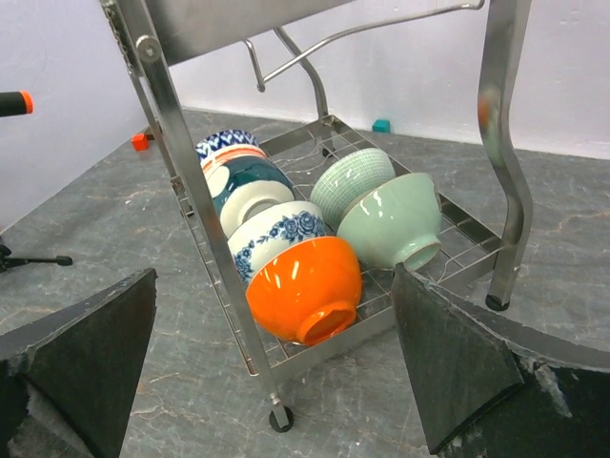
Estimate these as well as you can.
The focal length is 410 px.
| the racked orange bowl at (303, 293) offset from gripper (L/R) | 2.3 cm right |
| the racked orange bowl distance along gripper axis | 9.5 cm |
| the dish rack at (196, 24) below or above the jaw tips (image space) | above |
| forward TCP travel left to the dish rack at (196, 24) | 9.0 cm |
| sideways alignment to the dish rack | 3.1 cm left |
